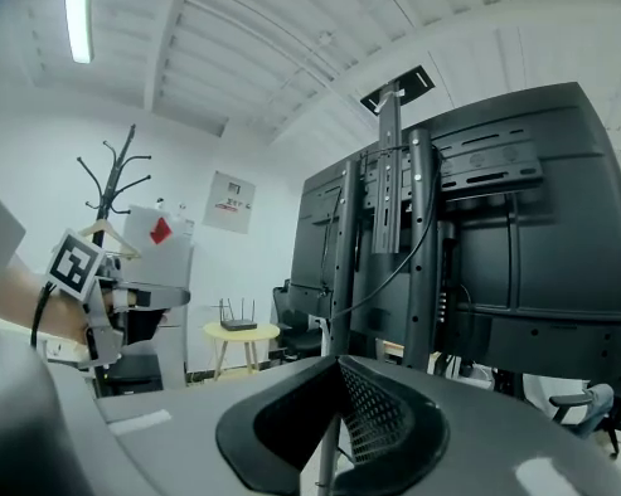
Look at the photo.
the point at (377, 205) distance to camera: 0.5 m
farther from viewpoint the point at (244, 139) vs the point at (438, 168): the point at (244, 139)
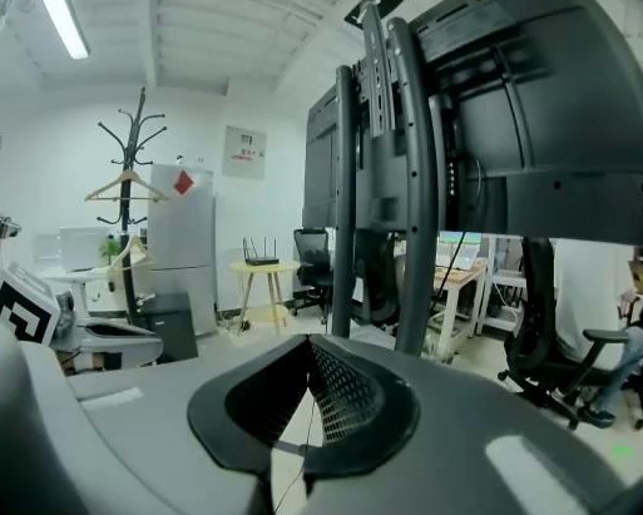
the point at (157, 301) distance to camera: 1.1 m
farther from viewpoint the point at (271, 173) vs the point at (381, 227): the point at (271, 173)
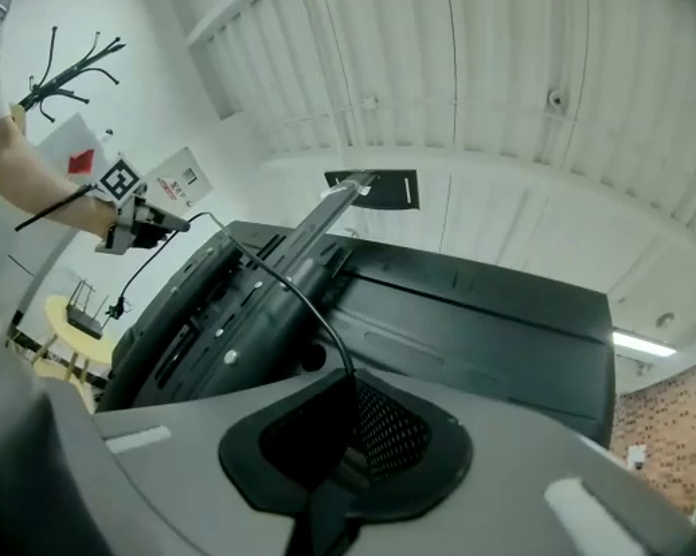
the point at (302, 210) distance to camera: 2.5 m
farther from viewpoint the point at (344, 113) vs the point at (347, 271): the point at (344, 113)
